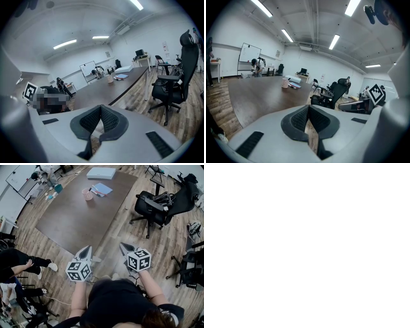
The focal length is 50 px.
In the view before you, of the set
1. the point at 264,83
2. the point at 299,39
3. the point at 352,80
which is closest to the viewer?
the point at 264,83

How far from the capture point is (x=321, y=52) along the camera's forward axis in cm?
329.0

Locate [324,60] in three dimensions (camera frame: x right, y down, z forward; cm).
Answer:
(135.0, -170.7, 371.1)

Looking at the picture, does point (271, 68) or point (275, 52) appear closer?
point (271, 68)

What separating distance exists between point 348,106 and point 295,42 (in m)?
4.48

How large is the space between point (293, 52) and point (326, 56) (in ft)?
9.80

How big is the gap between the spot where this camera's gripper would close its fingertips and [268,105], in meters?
0.29

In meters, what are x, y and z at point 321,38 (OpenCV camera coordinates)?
(0.845, -2.771, 2.448)

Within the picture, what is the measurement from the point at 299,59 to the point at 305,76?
194.7cm

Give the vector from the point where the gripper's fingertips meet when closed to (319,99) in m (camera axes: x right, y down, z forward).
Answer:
(0.262, 0.411, 1.029)

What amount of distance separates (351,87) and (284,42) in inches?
282.47

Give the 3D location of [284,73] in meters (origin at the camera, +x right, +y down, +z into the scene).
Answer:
(-2.233, -0.772, 4.283)

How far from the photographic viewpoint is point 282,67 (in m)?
4.16

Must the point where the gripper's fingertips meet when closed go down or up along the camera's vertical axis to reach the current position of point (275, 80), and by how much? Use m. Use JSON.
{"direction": "up", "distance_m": 0.066}

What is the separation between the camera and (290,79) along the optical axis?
37.89 inches

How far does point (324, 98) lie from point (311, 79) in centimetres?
295.0

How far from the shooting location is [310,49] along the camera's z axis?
3530 mm

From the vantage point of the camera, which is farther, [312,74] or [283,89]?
[312,74]

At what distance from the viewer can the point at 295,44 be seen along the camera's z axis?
350.9 centimetres

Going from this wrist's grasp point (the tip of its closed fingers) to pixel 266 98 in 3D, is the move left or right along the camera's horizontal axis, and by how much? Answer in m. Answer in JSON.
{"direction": "left", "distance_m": 0.306}

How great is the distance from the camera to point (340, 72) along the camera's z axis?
3.60 meters

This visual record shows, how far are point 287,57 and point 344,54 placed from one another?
15.701ft

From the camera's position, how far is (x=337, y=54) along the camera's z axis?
3.27 m

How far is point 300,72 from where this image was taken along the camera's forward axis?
3.43 meters

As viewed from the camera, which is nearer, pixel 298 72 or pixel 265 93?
pixel 265 93

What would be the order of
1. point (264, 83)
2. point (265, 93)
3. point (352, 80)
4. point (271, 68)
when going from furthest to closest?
point (352, 80)
point (271, 68)
point (264, 83)
point (265, 93)

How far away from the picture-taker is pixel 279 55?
12.246 feet
